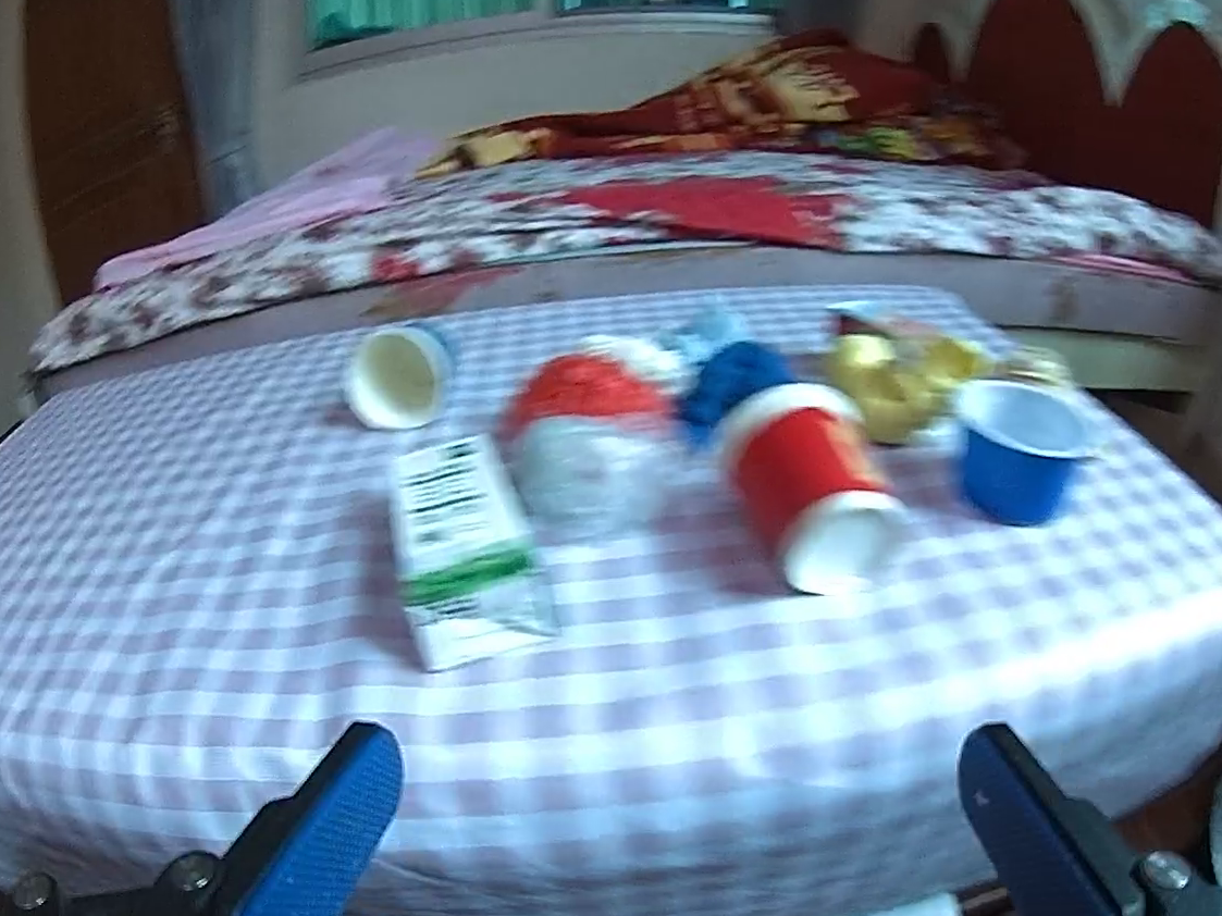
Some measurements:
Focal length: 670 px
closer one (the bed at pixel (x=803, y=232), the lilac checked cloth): the lilac checked cloth
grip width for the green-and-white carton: 0.058 m
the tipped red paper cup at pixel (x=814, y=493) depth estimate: 0.266 m
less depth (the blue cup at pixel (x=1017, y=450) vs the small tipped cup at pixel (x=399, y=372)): the blue cup
